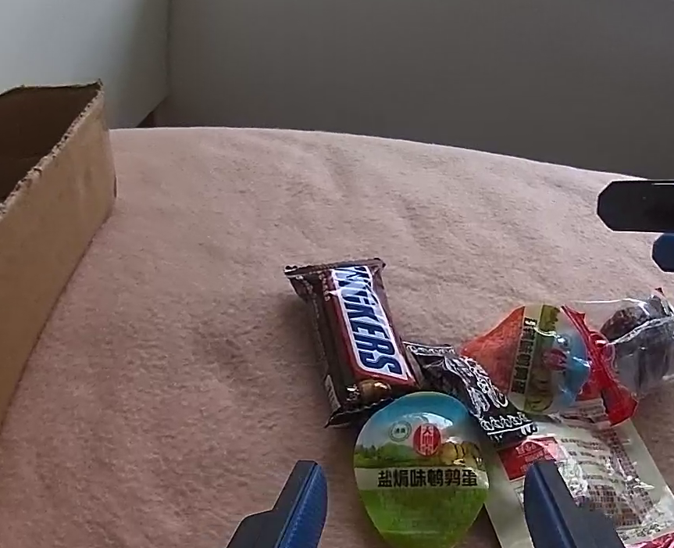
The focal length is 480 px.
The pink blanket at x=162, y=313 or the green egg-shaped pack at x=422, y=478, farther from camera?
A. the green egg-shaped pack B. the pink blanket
B
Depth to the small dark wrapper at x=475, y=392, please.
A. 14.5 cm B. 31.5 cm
A
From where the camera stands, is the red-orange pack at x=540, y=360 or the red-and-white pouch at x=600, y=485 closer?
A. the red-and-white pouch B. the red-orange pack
A
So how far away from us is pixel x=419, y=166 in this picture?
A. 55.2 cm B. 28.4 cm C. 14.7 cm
B
